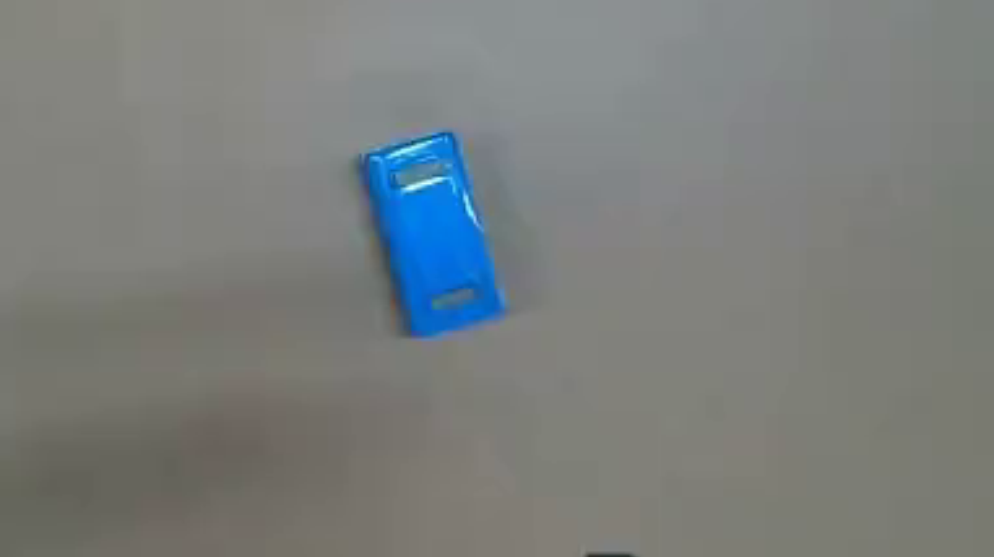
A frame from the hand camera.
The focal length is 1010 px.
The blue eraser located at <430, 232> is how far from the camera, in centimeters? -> About 55.9 centimeters.
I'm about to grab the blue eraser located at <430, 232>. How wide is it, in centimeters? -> About 5.8 centimeters.
